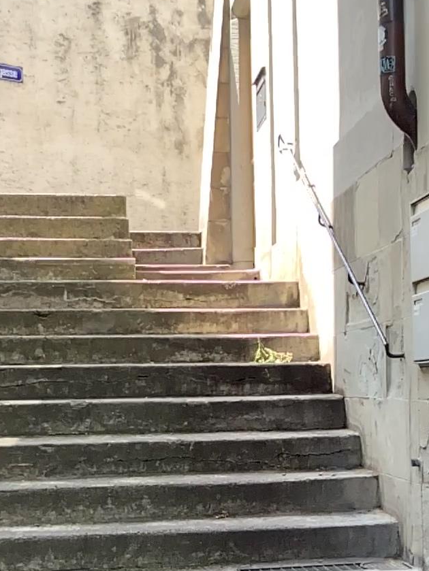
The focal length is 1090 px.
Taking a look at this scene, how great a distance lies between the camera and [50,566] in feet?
13.5

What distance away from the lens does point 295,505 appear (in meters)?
4.63

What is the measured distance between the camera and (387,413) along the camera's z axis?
465 centimetres

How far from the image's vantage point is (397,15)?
169 inches

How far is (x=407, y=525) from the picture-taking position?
14.0 feet

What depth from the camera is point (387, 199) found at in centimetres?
459
